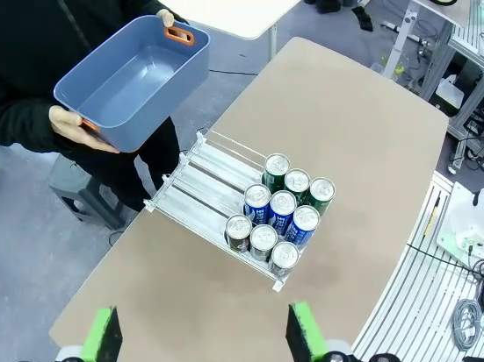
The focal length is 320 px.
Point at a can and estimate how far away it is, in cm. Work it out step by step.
Position in the image: (279, 223)
Edge pixels: (273, 227), (288, 191)
Span in pixels = √((288 - 273)² + (227 - 191)²) = 39 px
Real span ≈ 7.9 cm
Depth = focal length · real span / span in pixels = 320 · 7.9 / 39 = 64.8 cm
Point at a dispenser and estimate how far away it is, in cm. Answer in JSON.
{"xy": [198, 186], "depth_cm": 78.0}
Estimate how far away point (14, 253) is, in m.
1.79
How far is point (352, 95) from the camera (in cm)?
82.5
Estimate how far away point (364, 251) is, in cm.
67.1
